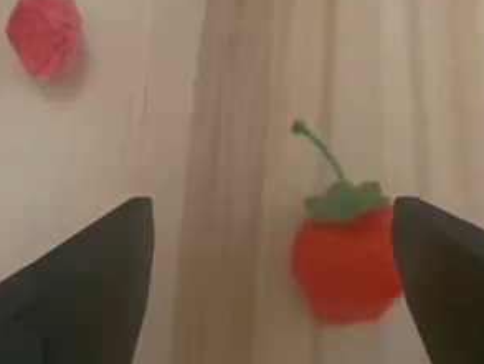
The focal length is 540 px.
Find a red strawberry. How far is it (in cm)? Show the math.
Pixel: (45, 17)
Opposite edges: (7, 33), (80, 33)
Size in pixels = 80 - 7 = 73 px
Real size ~ 2.4 cm
Distance from the camera = focal length * real size / size in pixels = 540 * 2.4 / 73 = 17.8 cm
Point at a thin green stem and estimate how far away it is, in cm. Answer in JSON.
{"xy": [303, 129], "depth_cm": 20.5}
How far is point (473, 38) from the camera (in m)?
0.229
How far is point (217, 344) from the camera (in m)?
0.182
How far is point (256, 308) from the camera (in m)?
0.187
